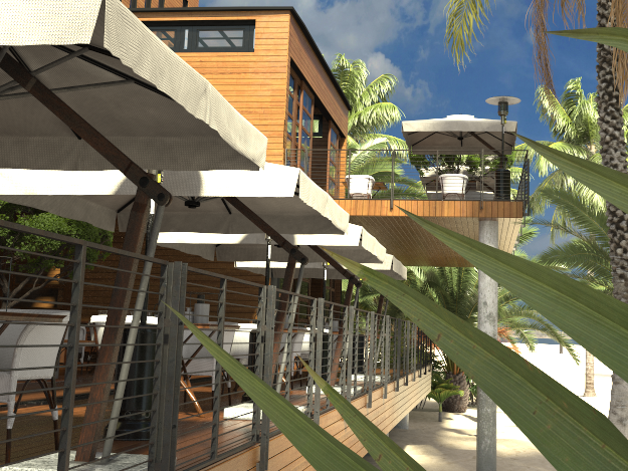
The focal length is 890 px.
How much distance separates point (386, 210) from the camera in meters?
17.0

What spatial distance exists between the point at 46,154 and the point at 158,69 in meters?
2.33

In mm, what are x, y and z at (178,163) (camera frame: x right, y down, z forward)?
(-835, -450, 5584)

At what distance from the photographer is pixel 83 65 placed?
4962 mm

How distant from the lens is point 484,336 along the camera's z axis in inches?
8.0

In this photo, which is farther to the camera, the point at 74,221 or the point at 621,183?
the point at 74,221

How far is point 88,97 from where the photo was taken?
207 inches

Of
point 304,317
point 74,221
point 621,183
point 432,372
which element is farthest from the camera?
point 432,372

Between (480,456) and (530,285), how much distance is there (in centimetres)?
1722

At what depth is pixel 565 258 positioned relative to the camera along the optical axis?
13312 mm

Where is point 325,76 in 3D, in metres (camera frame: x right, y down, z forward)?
(0.27, -3.86, 21.55)

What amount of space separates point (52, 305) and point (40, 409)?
10318mm

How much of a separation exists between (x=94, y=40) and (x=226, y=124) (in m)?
0.76

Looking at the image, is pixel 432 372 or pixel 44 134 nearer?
pixel 44 134

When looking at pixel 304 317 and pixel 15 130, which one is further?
pixel 304 317

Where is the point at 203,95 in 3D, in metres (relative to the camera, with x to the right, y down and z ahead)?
(-0.52, -0.66, 4.26)

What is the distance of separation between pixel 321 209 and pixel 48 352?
282 centimetres

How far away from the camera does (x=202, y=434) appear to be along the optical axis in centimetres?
617

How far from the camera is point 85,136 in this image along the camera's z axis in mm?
4394

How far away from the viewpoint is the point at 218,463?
16.0ft

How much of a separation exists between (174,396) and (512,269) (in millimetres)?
3935

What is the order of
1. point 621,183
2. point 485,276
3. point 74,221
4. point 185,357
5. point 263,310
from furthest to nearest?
1. point 485,276
2. point 74,221
3. point 185,357
4. point 263,310
5. point 621,183

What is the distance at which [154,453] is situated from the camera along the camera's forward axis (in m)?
3.95
